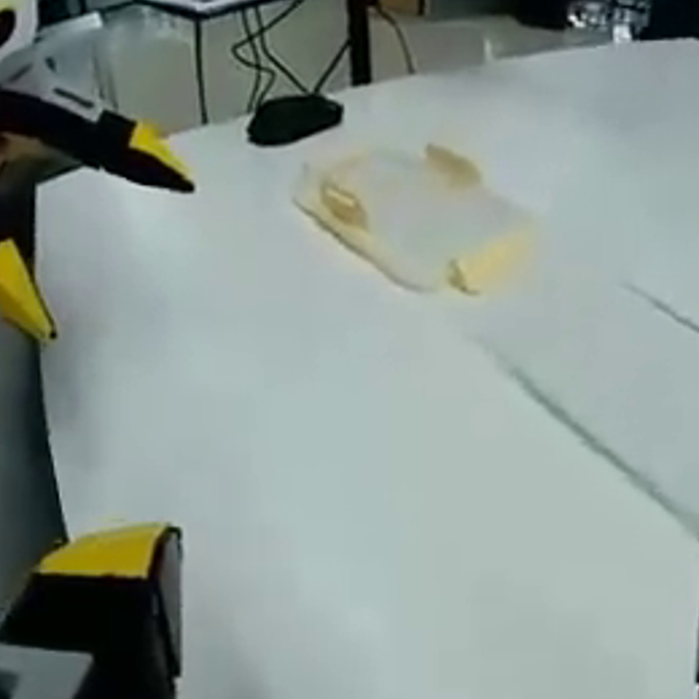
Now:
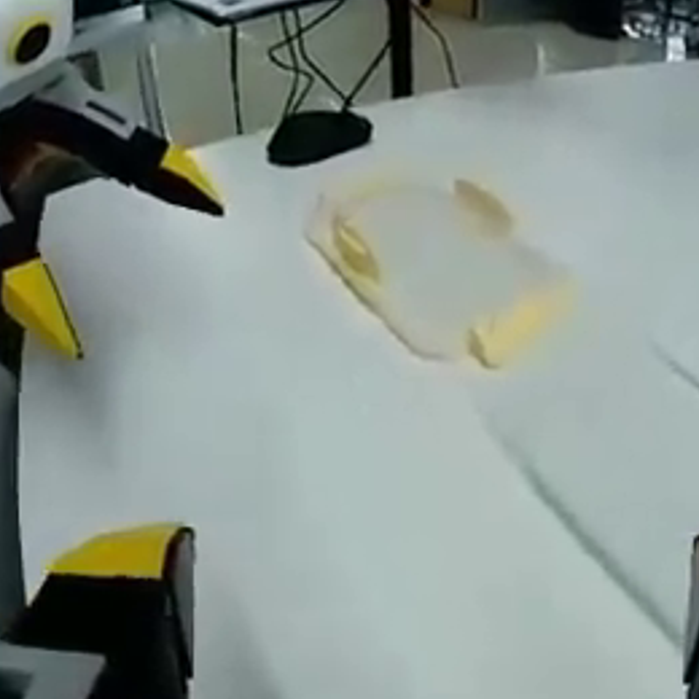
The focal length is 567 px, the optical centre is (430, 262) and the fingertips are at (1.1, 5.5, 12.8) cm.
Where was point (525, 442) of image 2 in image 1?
[509, 351]
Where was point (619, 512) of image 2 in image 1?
[604, 407]
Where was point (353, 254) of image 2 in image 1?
[342, 207]
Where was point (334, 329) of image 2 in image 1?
[323, 275]
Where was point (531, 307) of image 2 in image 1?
[501, 244]
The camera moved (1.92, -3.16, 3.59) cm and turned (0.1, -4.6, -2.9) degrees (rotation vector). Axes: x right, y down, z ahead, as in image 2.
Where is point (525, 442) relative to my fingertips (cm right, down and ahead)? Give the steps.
Match in image 1: (509, 351)
Lens distortion: small
With the camera's turn undone = (509, 351) rotated by (-0.1, 4.6, 2.9) degrees = (551, 358)
Disparity in y = 358 - 442 = -84 px
Pixels from centre = 358 - 262 = 96 px
Depth = (focal length * move down - pixels from centre * move ahead) / disparity = (567 * (-3.16) - 96 * 3.59) / (-84) = (-1791.72 - 344.64) / (-84) = -2136.36 / (-84) = 25.4 cm
Right of the camera ≈ 4.5 cm
Down from the camera ≈ 8.5 cm
From the fingertips = (right, down, depth) - fingertips = (4.5, 8.5, 25.4) - (1.1, 5.5, 12.8) = (3.4, 3.0, 12.6) cm
Would the fingertips close on that exact spot? no
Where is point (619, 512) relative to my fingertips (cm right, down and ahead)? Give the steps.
Match in image 1: (604, 407)
Lens distortion: too large to triangulate
Depth by eye ≈ 21.2 cm
Right of the camera ≈ 7.9 cm
Down from the camera ≈ 10.5 cm
From the fingertips = (right, down, depth) - fingertips = (7.9, 10.5, 21.2) - (1.1, 5.5, 12.8) = (6.8, 5.0, 8.4) cm
Would the fingertips close on that exact spot? no
